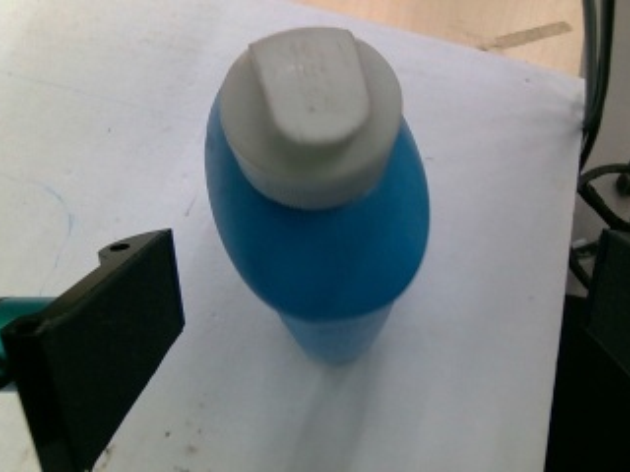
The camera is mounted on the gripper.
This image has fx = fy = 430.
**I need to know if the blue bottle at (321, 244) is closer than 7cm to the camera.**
Nope.

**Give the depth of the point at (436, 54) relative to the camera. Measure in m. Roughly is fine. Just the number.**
0.33

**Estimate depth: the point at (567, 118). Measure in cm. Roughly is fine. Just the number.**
30

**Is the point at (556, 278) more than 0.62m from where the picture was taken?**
Nope.

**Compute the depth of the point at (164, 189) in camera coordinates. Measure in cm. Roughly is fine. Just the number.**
29

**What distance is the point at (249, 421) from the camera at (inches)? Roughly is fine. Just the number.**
9

